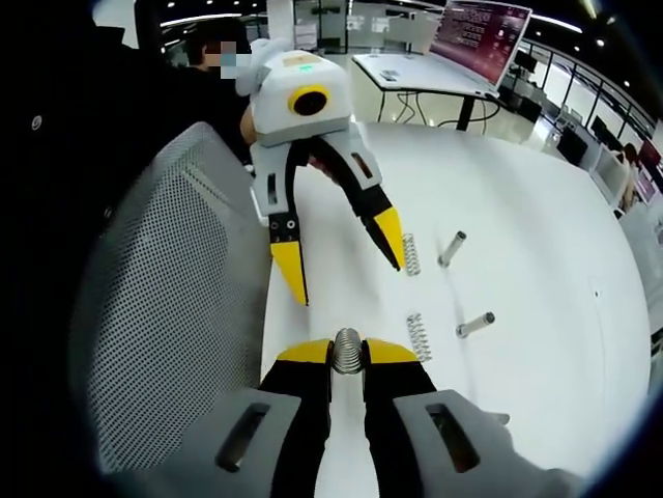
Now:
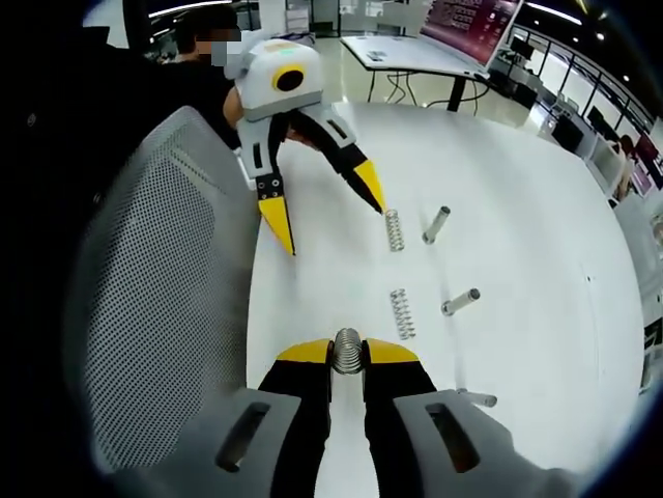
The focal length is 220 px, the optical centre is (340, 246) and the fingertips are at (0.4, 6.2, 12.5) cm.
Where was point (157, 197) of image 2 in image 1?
[171, 214]
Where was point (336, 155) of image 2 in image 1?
[357, 196]
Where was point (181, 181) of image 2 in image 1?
[196, 199]
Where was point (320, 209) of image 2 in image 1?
[337, 247]
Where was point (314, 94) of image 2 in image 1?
[339, 121]
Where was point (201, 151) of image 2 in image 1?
[216, 169]
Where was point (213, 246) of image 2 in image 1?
[227, 266]
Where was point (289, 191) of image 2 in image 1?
[305, 226]
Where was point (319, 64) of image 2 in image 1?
[346, 86]
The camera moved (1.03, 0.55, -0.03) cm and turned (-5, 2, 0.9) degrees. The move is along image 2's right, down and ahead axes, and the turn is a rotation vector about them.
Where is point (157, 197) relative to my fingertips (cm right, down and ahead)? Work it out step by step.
Same point in image 1: (171, 214)
Lens distortion: too large to triangulate
Depth by eye ~ 15.8 cm
Right of the camera ~ -18.0 cm
Down from the camera ~ -4.8 cm
Offset = (right, down, depth) - fingertips = (-18.0, -4.8, 15.8) - (0.4, 6.2, 12.5) = (-18.4, -11.0, 3.3) cm
Is that point where the fingertips would close? no
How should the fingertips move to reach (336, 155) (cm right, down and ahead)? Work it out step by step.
Same point in image 1: (357, 196)
Lens distortion: too large to triangulate
Depth by eye ~ 18.7 cm
Right of the camera ~ -0.4 cm
Down from the camera ~ -8.2 cm
Offset = (right, down, depth) - fingertips = (-0.4, -8.2, 18.7) - (0.4, 6.2, 12.5) = (-0.8, -14.4, 6.2) cm
Is that point where the fingertips would close? no
